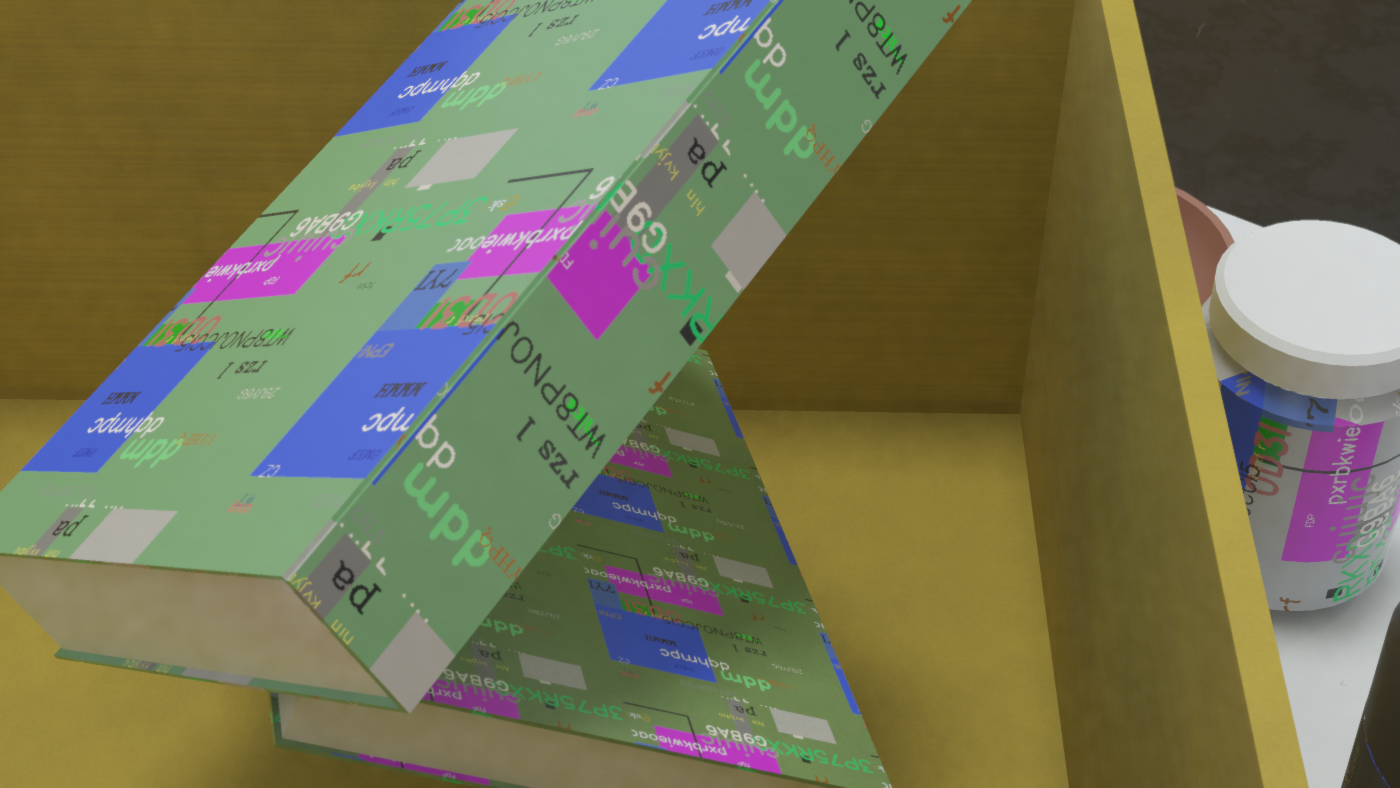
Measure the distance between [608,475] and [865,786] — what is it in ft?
0.36

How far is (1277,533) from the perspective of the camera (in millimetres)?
655

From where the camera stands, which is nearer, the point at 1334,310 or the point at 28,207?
the point at 1334,310

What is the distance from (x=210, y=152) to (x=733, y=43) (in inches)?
9.54

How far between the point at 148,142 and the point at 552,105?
20.3cm

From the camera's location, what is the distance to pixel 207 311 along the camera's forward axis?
1.758 feet

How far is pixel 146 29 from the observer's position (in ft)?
2.12

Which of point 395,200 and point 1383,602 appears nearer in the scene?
point 395,200

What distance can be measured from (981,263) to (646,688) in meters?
0.23

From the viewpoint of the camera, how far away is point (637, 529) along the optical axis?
56.0 centimetres

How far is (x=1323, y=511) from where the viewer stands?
2.124 ft

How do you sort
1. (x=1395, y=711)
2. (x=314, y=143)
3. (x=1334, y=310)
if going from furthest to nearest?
(x=314, y=143) > (x=1334, y=310) > (x=1395, y=711)

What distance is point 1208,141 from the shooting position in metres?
2.32

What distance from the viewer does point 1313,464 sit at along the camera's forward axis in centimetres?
63.7

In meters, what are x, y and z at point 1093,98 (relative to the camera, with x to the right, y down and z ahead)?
(0.097, -0.072, 0.607)

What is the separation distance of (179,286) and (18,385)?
0.214ft

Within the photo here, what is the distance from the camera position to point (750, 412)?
2.408ft

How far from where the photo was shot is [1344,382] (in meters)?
0.62

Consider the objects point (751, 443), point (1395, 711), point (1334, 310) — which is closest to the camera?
point (1395, 711)

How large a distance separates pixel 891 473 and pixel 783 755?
22.2cm

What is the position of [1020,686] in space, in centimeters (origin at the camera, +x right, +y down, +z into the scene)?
(8.5, 7.7, 65.5)

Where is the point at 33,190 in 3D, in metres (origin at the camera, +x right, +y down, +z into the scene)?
(-0.184, -0.056, 0.682)
